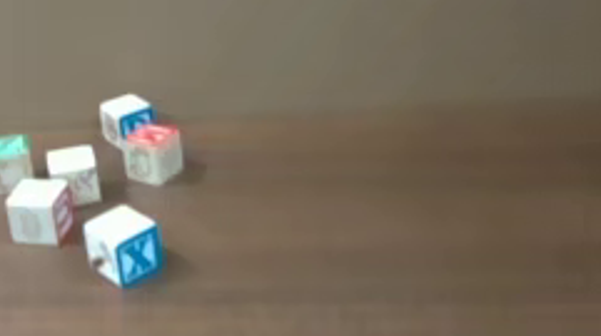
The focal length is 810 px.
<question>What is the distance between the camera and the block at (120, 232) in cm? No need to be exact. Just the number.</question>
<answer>45</answer>
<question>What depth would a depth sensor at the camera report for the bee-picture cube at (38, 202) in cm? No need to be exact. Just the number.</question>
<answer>49</answer>
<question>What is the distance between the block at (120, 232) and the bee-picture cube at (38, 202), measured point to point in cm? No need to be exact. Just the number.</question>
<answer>7</answer>
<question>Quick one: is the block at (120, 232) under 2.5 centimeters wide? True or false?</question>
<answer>False.</answer>
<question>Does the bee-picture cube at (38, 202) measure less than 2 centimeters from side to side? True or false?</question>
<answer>False.</answer>
